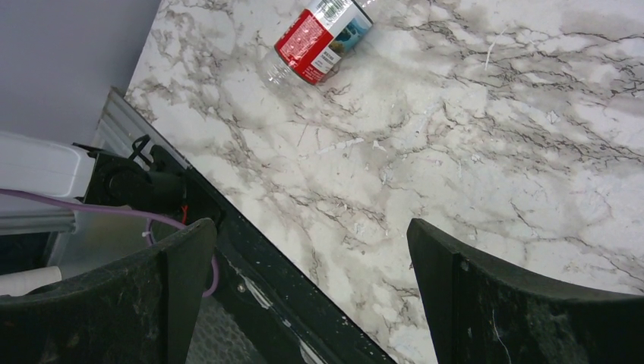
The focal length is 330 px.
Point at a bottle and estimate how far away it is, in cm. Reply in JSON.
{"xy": [334, 23], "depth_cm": 32.3}
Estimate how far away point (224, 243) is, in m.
0.47
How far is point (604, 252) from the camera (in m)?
0.26
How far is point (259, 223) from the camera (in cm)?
43.5
